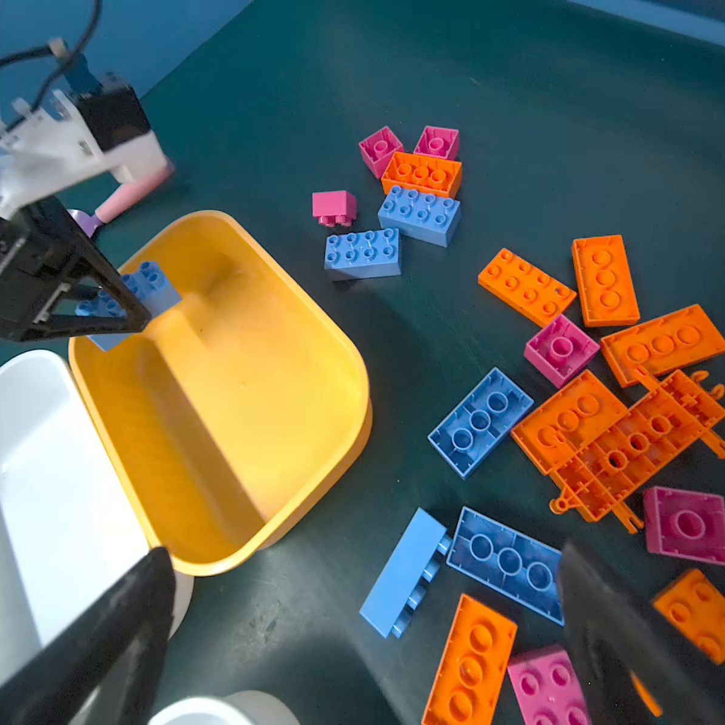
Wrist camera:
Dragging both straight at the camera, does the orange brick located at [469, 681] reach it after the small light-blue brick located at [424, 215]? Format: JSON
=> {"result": "no"}
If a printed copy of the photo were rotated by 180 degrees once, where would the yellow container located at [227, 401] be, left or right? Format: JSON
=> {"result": "right"}
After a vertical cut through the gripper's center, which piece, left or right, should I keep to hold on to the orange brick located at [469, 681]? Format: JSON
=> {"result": "right"}
